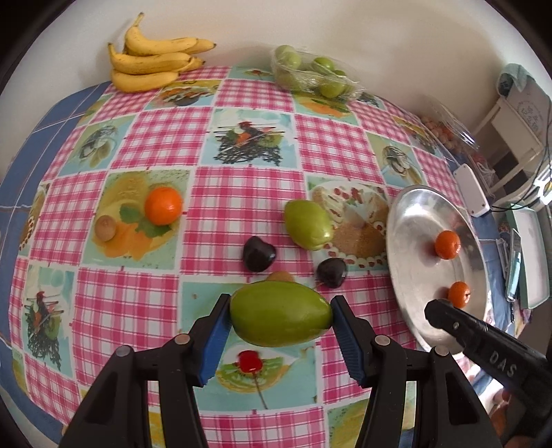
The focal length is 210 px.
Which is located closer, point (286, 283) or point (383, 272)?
point (286, 283)

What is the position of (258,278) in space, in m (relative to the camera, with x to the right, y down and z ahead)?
(-0.018, 0.031, 0.181)

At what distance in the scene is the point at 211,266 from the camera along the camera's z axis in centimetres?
17.6

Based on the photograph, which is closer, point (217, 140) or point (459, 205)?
point (217, 140)

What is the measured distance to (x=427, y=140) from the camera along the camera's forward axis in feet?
1.198

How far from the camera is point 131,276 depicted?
15.6cm

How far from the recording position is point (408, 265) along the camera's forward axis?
21.9 centimetres

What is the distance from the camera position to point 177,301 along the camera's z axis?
0.159 m

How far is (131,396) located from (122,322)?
131mm

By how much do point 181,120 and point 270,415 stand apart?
0.356 m

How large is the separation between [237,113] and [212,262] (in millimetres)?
218

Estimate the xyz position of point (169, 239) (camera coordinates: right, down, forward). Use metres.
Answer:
(-0.102, -0.003, 0.177)

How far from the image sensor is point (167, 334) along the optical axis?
146 millimetres

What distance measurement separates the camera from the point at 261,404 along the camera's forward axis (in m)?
0.137

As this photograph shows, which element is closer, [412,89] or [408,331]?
[408,331]

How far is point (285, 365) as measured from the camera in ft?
0.510

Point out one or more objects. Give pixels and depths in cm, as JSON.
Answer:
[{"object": "worktop", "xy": [242, 193], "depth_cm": 20.9}, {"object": "green mango", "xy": [280, 317], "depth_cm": 9.3}]

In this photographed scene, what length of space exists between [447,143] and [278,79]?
461 mm
